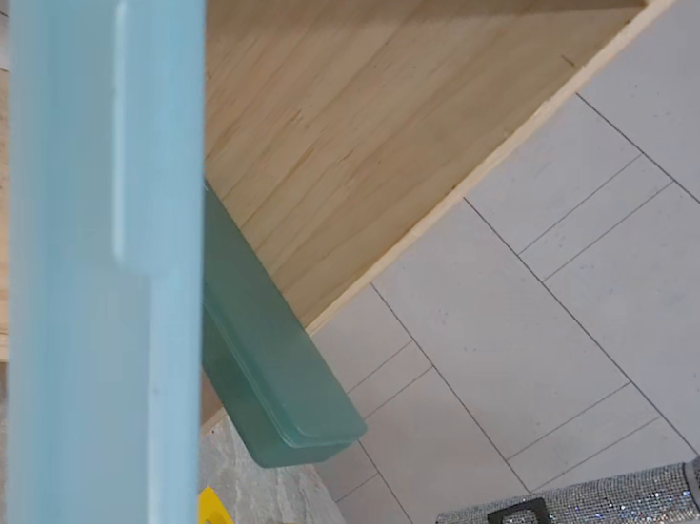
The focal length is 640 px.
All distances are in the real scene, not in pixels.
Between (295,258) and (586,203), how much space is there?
1.560 feet

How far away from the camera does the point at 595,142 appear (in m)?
0.77

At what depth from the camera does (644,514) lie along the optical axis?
1.799 feet

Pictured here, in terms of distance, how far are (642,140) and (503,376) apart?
23.6cm

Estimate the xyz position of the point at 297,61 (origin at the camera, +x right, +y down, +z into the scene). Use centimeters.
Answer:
(-3.2, -9.7, 36.8)

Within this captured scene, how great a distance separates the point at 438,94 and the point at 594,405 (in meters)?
0.49

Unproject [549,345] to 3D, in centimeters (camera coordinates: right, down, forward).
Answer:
(18.4, 8.7, 75.8)

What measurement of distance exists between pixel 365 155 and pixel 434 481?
0.52 metres

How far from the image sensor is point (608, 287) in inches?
29.42

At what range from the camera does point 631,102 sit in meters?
0.76

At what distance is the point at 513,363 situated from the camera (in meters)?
0.77

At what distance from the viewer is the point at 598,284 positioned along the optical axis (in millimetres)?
750

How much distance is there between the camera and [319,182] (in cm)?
35.4

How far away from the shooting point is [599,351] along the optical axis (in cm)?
74.2

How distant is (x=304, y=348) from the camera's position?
32.9 centimetres

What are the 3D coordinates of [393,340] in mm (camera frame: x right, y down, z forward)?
(42, 91, 814)
